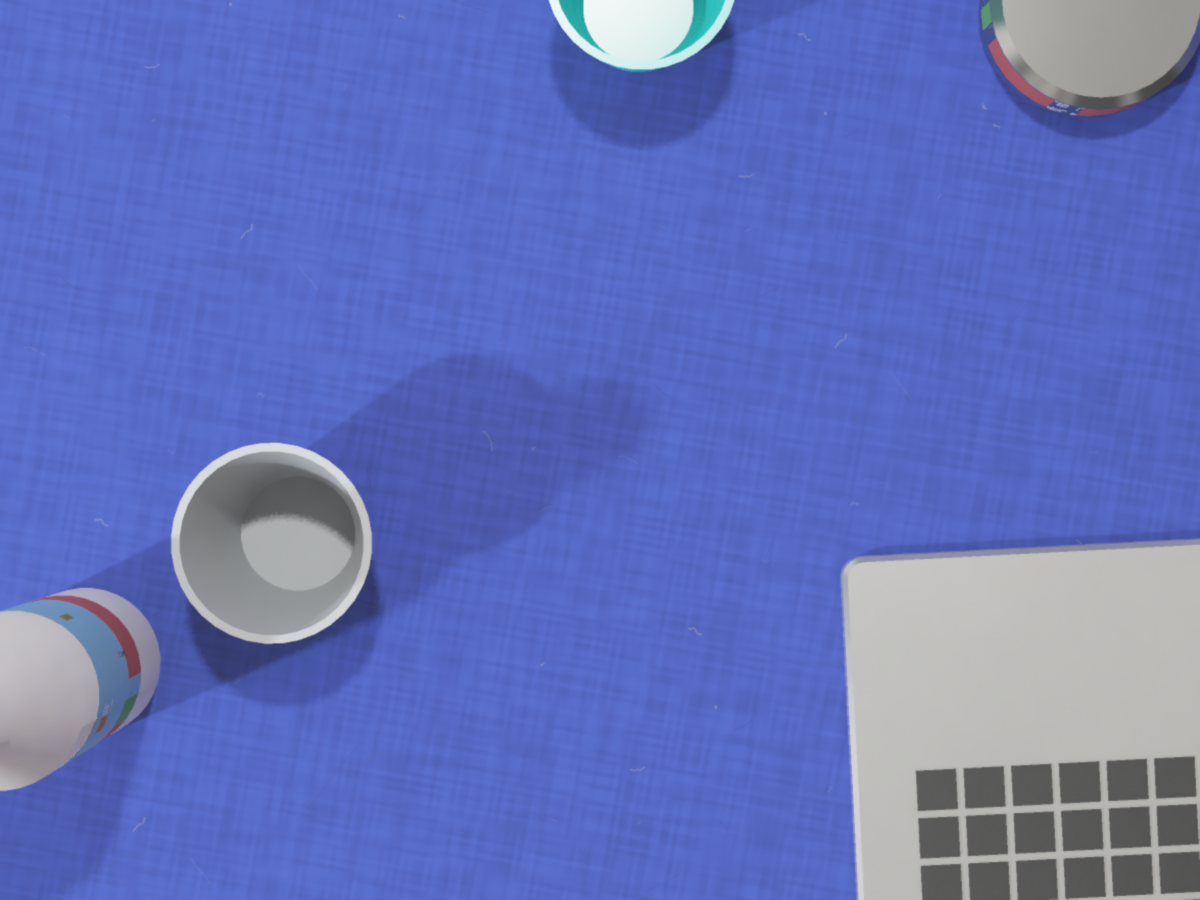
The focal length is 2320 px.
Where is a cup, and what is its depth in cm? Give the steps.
Location: (271, 543)
Edges: (271, 443), (271, 642)
Size in the image = 642 - 443 = 199 px
True size ≈ 7.3 cm
Distance from the camera = focal length × true size / size in the image = 2320 × 7.3 / 199 = 85.1 cm
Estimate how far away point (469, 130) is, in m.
0.933
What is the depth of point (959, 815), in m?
0.924
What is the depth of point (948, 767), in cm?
92.4
